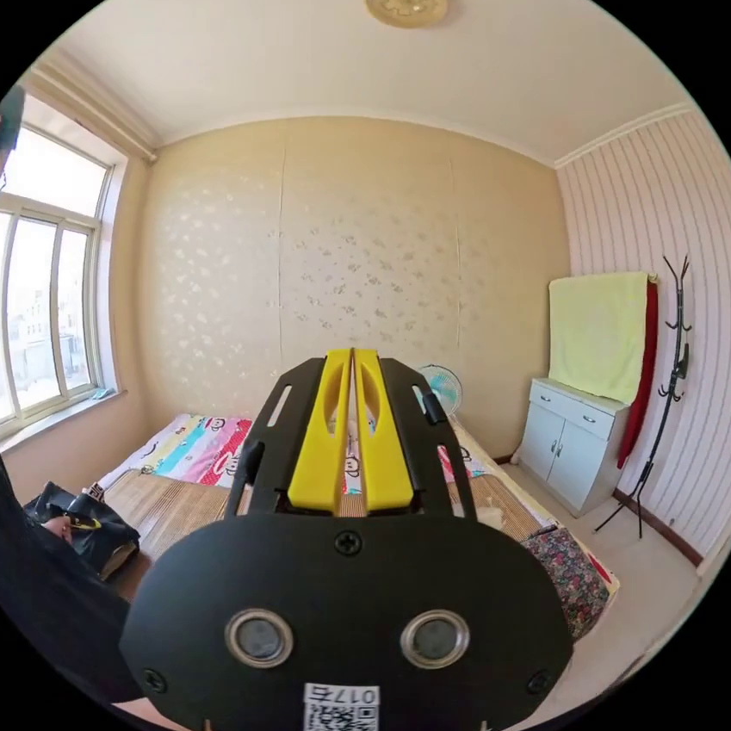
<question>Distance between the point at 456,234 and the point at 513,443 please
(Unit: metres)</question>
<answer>Roughly 2.24 meters.</answer>
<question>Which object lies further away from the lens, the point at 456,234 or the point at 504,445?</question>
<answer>The point at 504,445.</answer>
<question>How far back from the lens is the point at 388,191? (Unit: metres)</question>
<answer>Roughly 1.70 meters.</answer>
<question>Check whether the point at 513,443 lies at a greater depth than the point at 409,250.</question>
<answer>Yes.</answer>
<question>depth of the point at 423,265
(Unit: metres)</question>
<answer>Roughly 1.86 meters.</answer>
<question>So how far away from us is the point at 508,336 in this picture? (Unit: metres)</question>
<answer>Roughly 2.10 meters.</answer>
